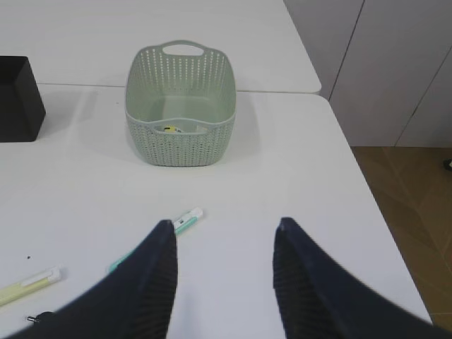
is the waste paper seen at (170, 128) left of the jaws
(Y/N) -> Y.
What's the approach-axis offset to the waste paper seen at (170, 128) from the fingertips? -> Roughly 12.2 inches ahead of the tips.
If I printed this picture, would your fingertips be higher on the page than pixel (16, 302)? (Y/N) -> Y.
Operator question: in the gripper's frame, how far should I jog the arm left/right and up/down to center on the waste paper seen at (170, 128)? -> Move the gripper 2.4 inches to the left and 2.9 inches down.
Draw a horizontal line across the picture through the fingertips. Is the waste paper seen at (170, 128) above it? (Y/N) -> Y.
